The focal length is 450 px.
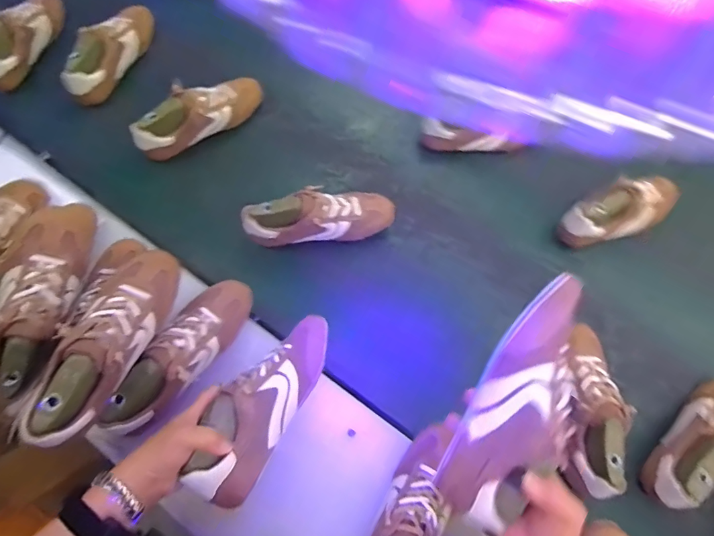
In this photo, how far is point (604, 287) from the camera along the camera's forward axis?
74.9 centimetres

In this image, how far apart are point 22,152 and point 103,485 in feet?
2.04

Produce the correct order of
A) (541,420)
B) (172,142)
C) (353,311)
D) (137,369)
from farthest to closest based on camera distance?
(172,142), (353,311), (137,369), (541,420)

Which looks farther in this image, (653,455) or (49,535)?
(653,455)

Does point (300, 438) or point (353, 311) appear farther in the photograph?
point (353, 311)

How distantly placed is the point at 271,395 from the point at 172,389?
0.14 meters

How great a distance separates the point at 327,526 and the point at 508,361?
14.25 inches

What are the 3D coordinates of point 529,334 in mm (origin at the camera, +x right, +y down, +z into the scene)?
(149, 58, 386)

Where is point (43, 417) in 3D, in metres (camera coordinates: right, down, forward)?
(-0.306, 0.146, 0.437)

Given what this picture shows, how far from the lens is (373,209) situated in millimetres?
725

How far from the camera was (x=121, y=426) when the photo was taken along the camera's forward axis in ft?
1.73

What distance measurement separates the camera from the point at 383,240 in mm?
752

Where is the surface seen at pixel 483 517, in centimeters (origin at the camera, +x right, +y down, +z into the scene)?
(11.2, 22.2, 39.7)

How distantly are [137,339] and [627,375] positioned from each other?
719 millimetres

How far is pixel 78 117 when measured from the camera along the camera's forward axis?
34.76 inches

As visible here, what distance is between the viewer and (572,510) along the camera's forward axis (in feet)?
1.24

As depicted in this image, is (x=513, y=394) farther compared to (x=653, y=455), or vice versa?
(x=653, y=455)

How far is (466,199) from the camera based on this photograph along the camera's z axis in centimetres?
79.6

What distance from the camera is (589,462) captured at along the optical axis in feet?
1.96

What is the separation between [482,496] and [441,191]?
534 mm

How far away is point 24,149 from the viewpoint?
777 millimetres

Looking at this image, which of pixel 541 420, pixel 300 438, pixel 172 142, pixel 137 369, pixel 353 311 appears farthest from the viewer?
pixel 172 142

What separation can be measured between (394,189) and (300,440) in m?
0.45
